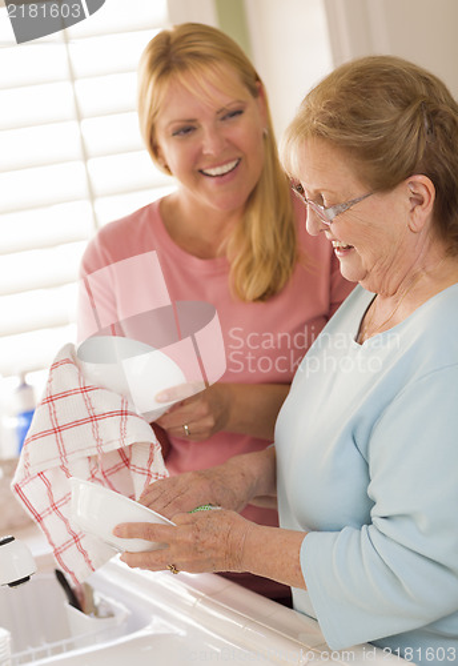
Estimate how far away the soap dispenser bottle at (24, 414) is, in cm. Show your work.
Edge pixels: (21, 375), (20, 452)
Actual size ≈ 11.6 cm
Apparent size = sqrt((21 - 20)^2 + (452 - 375)^2) = 77 px
Focal length ≈ 1570 px
Distance from the camera = focal length * actual size / apparent size = 1570 * 11.6 / 77 = 236.5 cm
